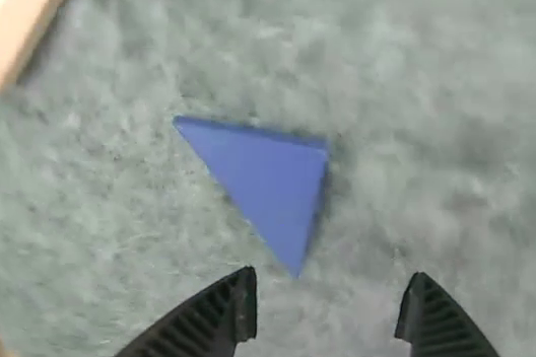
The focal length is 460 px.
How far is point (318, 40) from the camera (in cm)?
13.6
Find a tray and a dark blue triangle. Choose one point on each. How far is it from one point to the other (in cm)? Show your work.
Tray: pixel (2, 17), depth ≈ 12.8 cm
Dark blue triangle: pixel (267, 174), depth ≈ 14.6 cm
Offset across the image ≈ 8.5 cm
Depth offset = 14.6 - 12.8 = 1.8 cm
Straight-line distance = sqrt(offset across the image^2 + depth offset^2) = sqrt(8.5^2 + 1.8^2) = 8.7 cm
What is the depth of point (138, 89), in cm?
14.3
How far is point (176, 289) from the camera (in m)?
0.175
